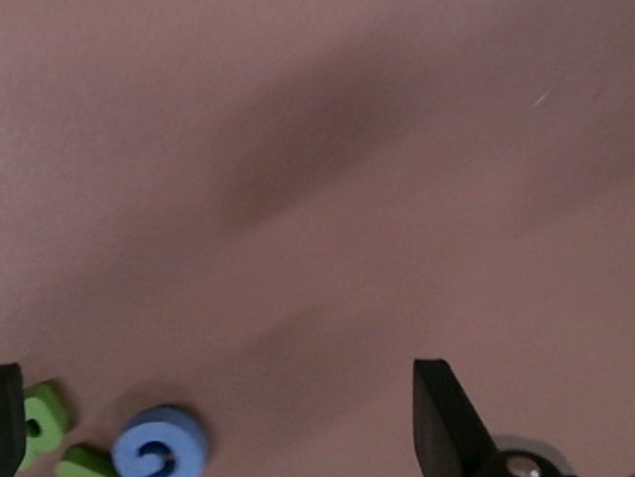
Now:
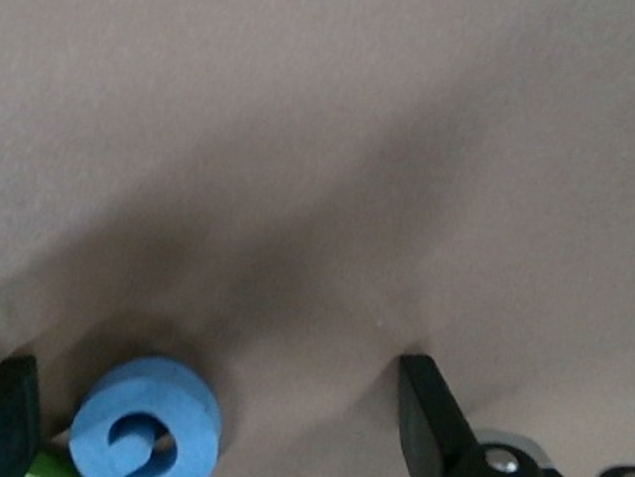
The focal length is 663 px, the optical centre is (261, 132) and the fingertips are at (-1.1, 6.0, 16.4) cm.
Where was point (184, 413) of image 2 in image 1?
[183, 444]
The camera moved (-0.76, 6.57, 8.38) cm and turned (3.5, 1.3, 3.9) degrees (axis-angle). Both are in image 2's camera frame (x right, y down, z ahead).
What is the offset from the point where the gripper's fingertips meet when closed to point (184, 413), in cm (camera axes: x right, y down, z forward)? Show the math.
Same point in image 1: (183, 444)
Lens distortion: small
Corrected for the turn = (183, 444) rotated by (-3.5, -1.3, -3.9) degrees = (189, 501)
Shift in y = 501 - 413 = 88 px
Pixels from centre = 501 - 132 = 369 px
Depth = (focal length * move down - pixels from centre * move ahead) / shift = (663 * 6.57 - 369 * 8.38) / 88 = (4355.91 - 3092.22) / 88 = 1263.69 / 88 = 14.4 cm
Right of the camera = (x - centre x) * depth / focal length = (184 - 261) * 14.4 / 663 = -1.7 cm
Down from the camera = (y - centre y) * depth / focal length = (413 - 132) * 14.4 / 663 = 6.1 cm
From the fingertips = (right, down, depth) - fingertips = (-1.7, 6.1, 14.4) - (-1.1, 6.0, 16.4) = (-0.6, 0.1, -2.0) cm
If I closed now, would that point be between the fingertips? yes
